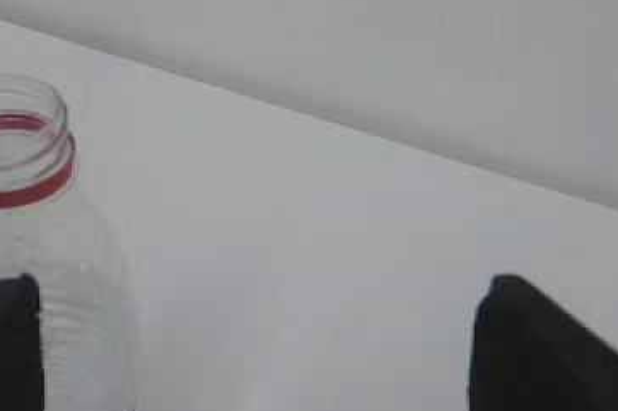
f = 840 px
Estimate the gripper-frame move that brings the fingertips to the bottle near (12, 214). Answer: left 53 millimeters, then down 22 millimeters, then forward 67 millimeters
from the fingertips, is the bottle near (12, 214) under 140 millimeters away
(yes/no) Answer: yes
